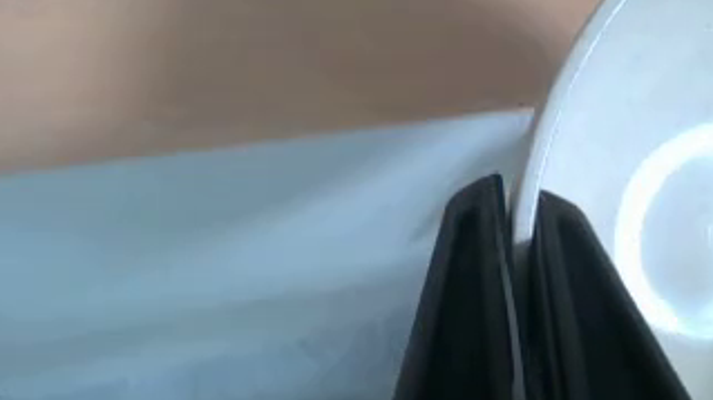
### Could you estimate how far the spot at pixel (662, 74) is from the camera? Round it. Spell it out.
thirteen centimetres

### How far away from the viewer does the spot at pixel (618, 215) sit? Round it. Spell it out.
fifteen centimetres

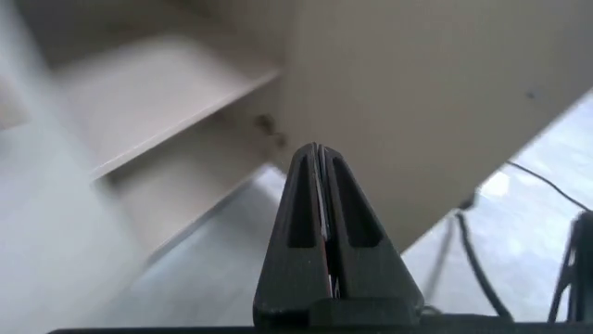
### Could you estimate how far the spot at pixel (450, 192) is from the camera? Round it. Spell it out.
fifty centimetres

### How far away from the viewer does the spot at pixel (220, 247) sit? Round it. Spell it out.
seventy-five centimetres

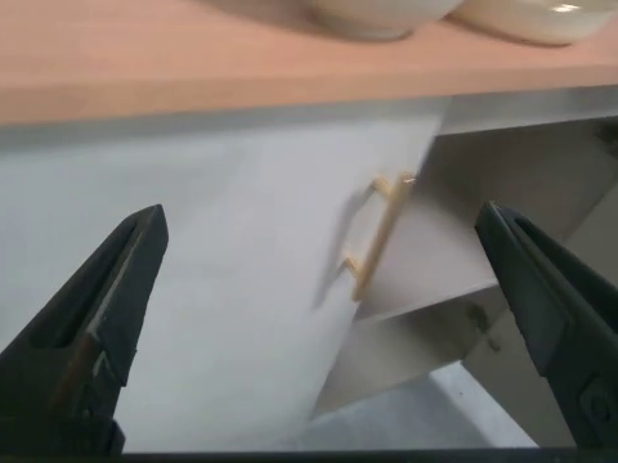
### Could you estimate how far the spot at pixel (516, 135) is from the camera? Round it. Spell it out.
sixty-nine centimetres

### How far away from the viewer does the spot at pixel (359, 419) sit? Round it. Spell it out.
eighty-six centimetres

